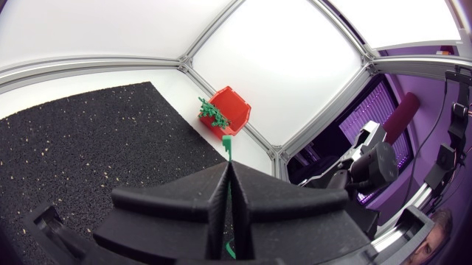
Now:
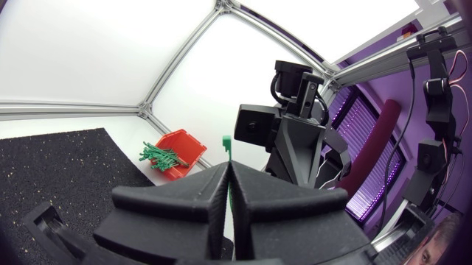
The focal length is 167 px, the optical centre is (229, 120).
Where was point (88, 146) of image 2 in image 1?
[138, 102]
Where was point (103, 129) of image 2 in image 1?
[149, 82]
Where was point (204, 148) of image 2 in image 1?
[249, 107]
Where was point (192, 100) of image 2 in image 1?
[236, 58]
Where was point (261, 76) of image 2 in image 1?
[307, 45]
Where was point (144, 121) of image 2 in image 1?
[183, 74]
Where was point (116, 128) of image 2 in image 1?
[160, 82]
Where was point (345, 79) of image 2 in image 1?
[382, 67]
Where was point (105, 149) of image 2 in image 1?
[155, 105]
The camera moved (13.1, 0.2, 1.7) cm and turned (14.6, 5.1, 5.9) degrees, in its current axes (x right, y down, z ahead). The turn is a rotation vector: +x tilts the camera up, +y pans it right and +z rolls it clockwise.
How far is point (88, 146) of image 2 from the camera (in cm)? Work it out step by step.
In image 1: (138, 102)
Lens distortion: too large to triangulate
Depth by eye ≈ 35.1 cm
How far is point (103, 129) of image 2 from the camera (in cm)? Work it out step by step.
In image 1: (149, 82)
Lens distortion: too large to triangulate
Depth by eye ≈ 46.5 cm
